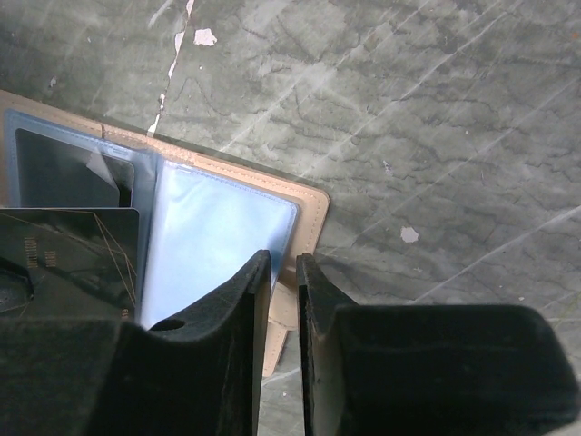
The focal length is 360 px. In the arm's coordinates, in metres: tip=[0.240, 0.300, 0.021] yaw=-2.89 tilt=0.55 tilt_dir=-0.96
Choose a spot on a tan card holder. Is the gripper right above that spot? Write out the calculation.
Tan card holder: at (311, 200)
Where the gripper would land: (294, 247)
Error right in the image ≈ 0.007 m
Error up in the image ≈ 0.022 m
Image right, in the arm's axes = (cos(yaw), sin(yaw)) = (cos(-2.89), sin(-2.89)) = (-0.969, -0.249)
Image up, in the arm's axes = (-sin(yaw), cos(yaw)) = (0.249, -0.969)
Move = error right · image right + error up · image up = 0.007 · (-0.969, -0.249) + 0.022 · (0.249, -0.969) = (-0.001, -0.023) m
Target = tip + move = (0.240, 0.300) + (-0.001, -0.023) = (0.239, 0.277) m
Length of the move = √((-0.001)² + (-0.023)²) = 0.023 m
Lined up (within 0.02 m)? 0.023 ≥ 0.02, so no
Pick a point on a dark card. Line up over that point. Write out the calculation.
Dark card: at (67, 259)
Where the gripper would land: (294, 247)
Error right in the image ≈ -0.094 m
Error up in the image ≈ -0.003 m
Image right, in the arm's axes = (cos(yaw), sin(yaw)) = (cos(-2.89), sin(-2.89)) = (-0.969, -0.249)
Image up, in the arm's axes = (-sin(yaw), cos(yaw)) = (0.249, -0.969)
Move = error right · image right + error up · image up = -0.094 · (-0.969, -0.249) + (-0.003) · (0.249, -0.969) = (0.090, 0.026) m
Target = tip + move = (0.240, 0.300) + (0.090, 0.026) = (0.330, 0.326) m
Length of the move = √(0.090² + 0.026²) = 0.094 m
Lined up to begin with (within 0.02 m)? 0.094 ≥ 0.02, so no
